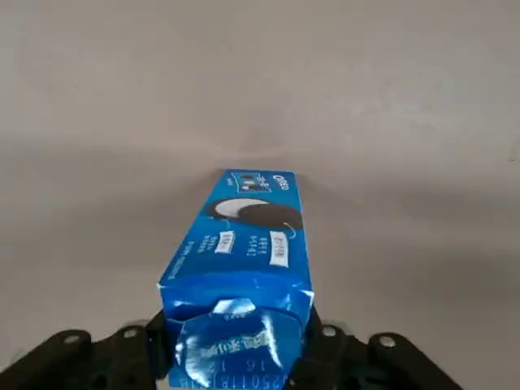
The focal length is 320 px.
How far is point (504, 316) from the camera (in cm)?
34.9
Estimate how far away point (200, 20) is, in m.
0.262
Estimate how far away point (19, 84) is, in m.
0.261
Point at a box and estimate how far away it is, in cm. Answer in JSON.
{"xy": [236, 288], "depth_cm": 10.8}
